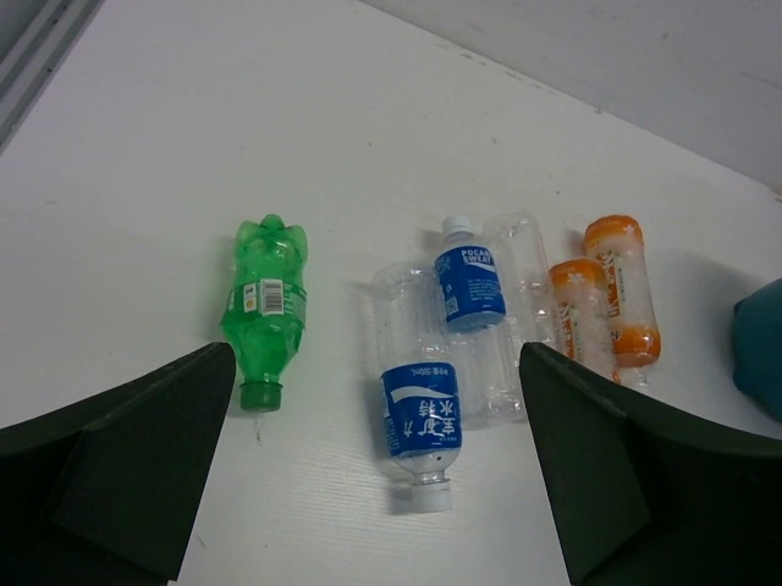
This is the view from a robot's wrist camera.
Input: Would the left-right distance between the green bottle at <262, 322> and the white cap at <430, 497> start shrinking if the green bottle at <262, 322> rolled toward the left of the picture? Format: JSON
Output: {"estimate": "no"}
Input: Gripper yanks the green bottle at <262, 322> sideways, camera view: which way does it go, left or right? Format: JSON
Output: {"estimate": "right"}
